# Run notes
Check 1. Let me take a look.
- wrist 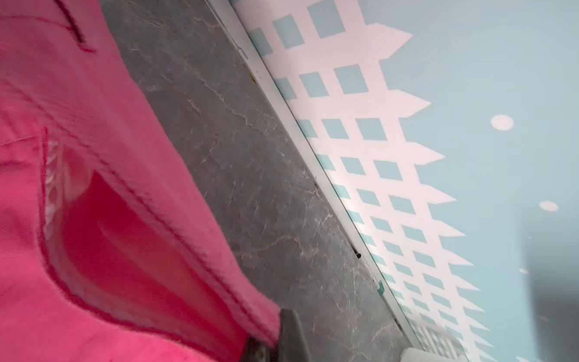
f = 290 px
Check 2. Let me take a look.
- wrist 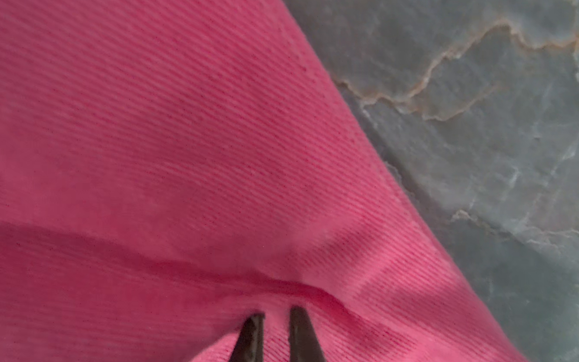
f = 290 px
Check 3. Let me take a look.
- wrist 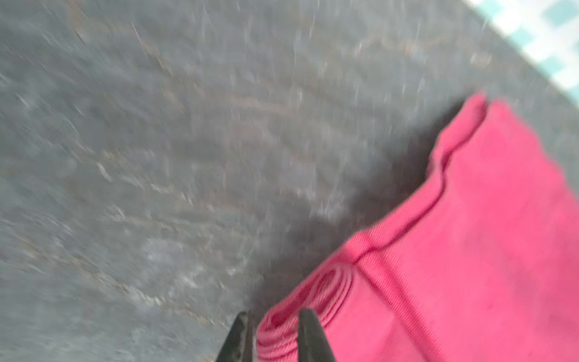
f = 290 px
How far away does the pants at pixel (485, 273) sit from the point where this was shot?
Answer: 25.0 cm
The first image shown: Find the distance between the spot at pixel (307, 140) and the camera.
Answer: 41.0 cm
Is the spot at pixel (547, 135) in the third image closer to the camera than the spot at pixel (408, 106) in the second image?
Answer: No
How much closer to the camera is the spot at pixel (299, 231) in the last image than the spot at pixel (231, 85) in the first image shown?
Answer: 7.3 cm
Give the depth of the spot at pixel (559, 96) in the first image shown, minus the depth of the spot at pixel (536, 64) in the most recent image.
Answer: -22.9 cm
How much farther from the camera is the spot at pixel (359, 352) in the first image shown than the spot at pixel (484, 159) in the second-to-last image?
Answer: 43.3 cm
